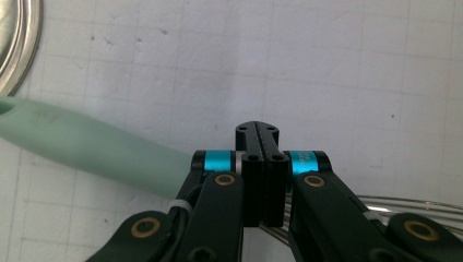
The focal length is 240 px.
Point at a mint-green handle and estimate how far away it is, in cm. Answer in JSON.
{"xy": [82, 143], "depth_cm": 12.2}
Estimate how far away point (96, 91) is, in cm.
12.5
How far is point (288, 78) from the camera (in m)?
0.124
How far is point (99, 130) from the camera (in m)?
0.123
